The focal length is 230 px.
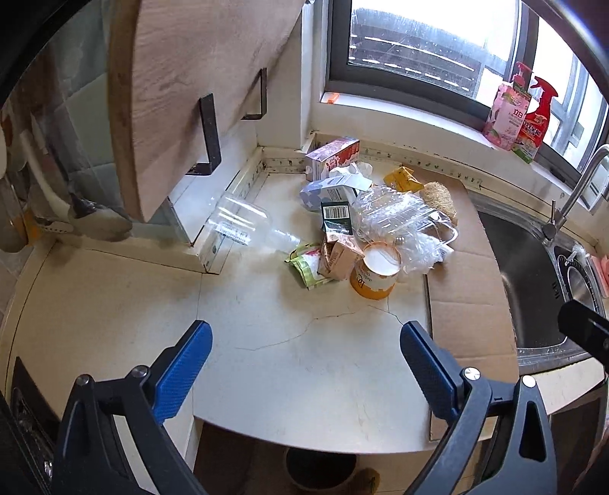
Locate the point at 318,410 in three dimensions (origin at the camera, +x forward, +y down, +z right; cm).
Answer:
(20.6, 15.7, 1.6)

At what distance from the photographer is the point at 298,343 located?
250 millimetres

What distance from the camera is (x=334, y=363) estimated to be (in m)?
0.237

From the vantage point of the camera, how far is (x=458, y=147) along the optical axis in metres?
0.417

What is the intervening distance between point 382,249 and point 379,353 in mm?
122

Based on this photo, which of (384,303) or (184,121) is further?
(384,303)

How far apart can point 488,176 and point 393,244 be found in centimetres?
42.8

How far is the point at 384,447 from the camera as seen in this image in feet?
0.581

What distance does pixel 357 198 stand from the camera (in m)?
0.304

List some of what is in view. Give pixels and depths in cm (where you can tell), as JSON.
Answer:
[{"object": "flattened cardboard sheet", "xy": [464, 289], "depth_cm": 28.1}, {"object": "red-and-white carton", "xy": [332, 156], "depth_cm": 38.9}, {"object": "wooden cutting board", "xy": [190, 87], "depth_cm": 11.9}, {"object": "clear bottle", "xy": [243, 222]}, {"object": "orange paper cup", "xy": [375, 272], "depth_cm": 24.8}]

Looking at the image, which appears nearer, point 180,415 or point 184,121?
point 184,121

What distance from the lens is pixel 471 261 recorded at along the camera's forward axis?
310mm

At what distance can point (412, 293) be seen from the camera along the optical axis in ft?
0.940

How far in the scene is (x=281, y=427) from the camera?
0.195 meters

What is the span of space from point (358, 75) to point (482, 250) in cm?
51.0

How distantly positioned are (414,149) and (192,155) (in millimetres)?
474

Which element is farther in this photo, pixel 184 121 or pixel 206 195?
pixel 206 195

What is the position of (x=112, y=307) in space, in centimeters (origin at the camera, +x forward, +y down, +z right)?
(26.1, 7.4, -28.6)
